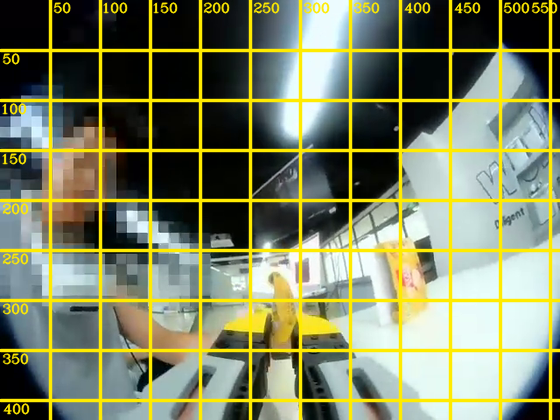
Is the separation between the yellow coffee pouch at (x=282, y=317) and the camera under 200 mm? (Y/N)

Y

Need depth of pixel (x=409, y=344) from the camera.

Roughly 234 mm.

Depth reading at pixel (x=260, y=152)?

It's about 2305 mm away.

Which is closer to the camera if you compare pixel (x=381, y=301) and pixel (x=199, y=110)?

Going with pixel (x=381, y=301).

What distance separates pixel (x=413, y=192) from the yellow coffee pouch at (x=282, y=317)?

Around 3694 mm, point to point.

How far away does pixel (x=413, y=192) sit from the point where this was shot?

Close to 2786 mm.

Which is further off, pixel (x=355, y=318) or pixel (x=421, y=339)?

Looks like pixel (x=355, y=318).

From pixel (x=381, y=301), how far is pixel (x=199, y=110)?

It comes to 2232 mm.

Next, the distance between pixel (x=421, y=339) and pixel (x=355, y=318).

Close to 365 mm.

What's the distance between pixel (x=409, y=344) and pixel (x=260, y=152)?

Approximately 2454 mm.

